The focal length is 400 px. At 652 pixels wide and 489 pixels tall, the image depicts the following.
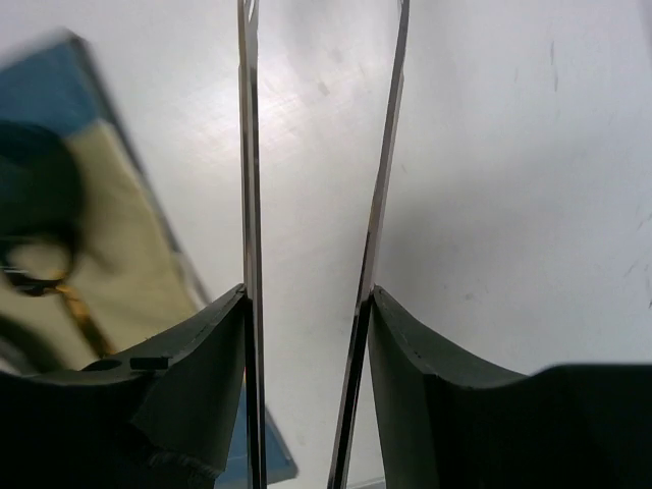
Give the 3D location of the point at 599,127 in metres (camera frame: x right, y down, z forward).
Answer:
(0.167, -0.075, 0.241)

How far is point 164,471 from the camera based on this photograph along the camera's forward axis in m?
0.074

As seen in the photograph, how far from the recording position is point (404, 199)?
0.857 feet

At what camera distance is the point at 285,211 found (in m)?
0.268

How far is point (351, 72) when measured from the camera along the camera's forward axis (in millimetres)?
242

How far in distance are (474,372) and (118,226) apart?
264mm

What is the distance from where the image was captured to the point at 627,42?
0.228 m

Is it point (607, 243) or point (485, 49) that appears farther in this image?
point (607, 243)

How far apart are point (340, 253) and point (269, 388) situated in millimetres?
122

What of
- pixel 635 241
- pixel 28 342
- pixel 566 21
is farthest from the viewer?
pixel 28 342

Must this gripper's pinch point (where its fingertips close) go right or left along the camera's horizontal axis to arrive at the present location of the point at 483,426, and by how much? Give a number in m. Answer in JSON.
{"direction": "right", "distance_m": 0.025}

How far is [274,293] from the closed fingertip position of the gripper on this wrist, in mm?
140

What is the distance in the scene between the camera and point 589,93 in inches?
9.31

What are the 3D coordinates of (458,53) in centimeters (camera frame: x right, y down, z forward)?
(7.9, -11.7, 23.5)

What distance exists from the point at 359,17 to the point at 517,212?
0.156 m

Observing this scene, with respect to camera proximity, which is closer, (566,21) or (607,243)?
(566,21)

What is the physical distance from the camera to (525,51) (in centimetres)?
23.3

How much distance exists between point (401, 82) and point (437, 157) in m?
0.051

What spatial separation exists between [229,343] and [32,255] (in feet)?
0.623

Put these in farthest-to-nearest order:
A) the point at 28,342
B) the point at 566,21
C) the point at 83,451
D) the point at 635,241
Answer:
the point at 28,342 > the point at 635,241 > the point at 566,21 > the point at 83,451

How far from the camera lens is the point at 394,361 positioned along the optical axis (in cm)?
8.9

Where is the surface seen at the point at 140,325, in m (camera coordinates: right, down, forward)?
(-0.138, 0.055, 0.294)

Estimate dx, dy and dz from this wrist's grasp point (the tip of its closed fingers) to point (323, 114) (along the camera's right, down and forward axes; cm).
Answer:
(0.5, -10.2, 10.0)

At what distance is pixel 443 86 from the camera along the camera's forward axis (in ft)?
0.790

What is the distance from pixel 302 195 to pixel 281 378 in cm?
14.1

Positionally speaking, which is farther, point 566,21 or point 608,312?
point 608,312

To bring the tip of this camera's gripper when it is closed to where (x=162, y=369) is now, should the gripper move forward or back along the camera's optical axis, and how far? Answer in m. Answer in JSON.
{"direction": "back", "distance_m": 0.076}
